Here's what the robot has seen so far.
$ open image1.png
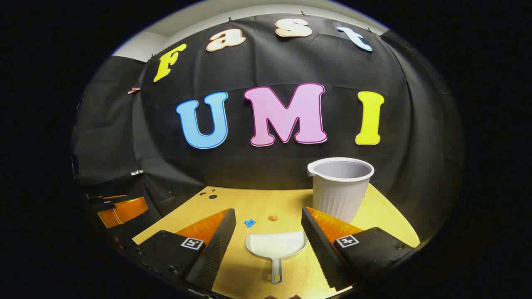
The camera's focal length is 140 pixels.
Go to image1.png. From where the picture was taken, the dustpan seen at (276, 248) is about 32.4 centimetres away.
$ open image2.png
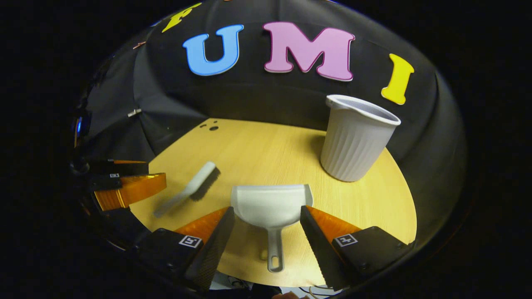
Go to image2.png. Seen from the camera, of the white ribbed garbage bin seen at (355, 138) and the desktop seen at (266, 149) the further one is the desktop.
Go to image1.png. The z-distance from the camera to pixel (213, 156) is 68.8 centimetres.
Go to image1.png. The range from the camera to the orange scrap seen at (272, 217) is 48.6 centimetres.
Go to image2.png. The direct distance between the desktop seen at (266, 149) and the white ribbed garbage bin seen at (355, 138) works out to 35.3 centimetres.
